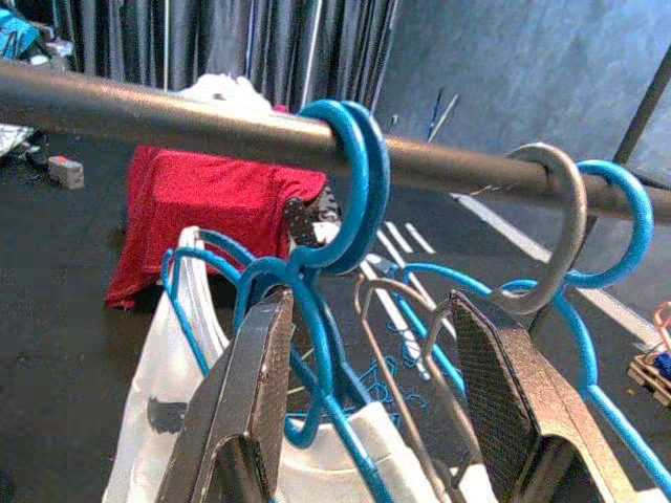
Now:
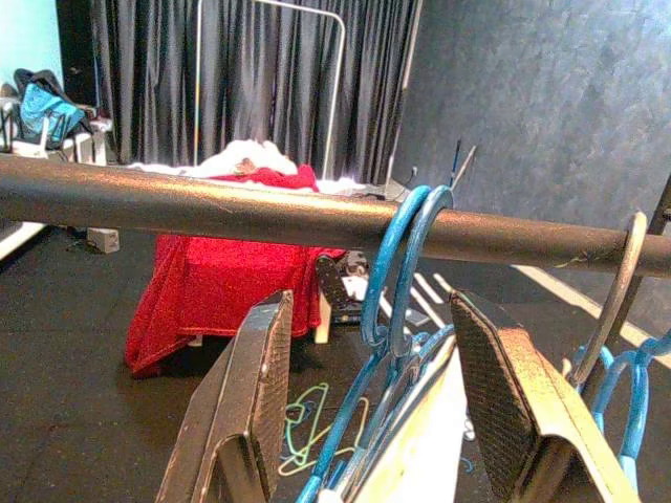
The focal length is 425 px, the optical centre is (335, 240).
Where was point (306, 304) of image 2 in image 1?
[275, 247]
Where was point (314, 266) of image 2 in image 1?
[283, 209]
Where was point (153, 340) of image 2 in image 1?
[121, 277]
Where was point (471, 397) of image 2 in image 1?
on the gripper
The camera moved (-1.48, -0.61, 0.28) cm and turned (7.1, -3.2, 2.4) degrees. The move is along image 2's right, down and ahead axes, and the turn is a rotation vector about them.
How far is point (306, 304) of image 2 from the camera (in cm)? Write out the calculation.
Match in image 1: (275, 247)
Lens distortion: small
With the camera's turn undone = (275, 247) rotated by (-7.1, 3.2, -2.4) degrees = (300, 302)
Shift in x = 300 - 306 = -6 px, too small to triangulate
Estimated depth ≈ 129.3 cm
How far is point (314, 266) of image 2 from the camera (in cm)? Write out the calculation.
Match in image 1: (283, 209)
Lens distortion: small
With the camera's turn undone = (283, 209) rotated by (-7.1, 3.2, -2.4) degrees = (307, 263)
Shift in x = 307 - 314 = -7 px, too small to triangulate
Estimated depth ≈ 124.3 cm
